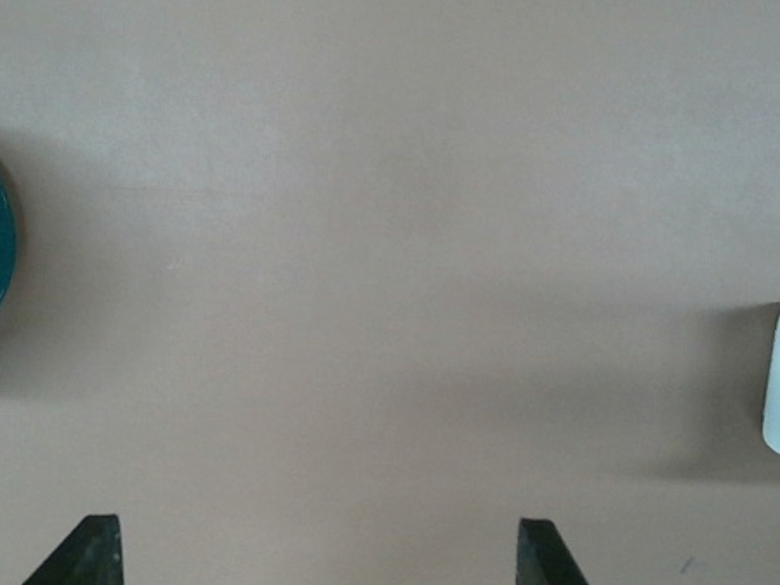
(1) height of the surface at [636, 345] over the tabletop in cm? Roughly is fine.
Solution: 0
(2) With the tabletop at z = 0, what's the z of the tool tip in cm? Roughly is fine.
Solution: 46
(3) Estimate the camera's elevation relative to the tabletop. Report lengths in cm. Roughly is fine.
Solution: 61
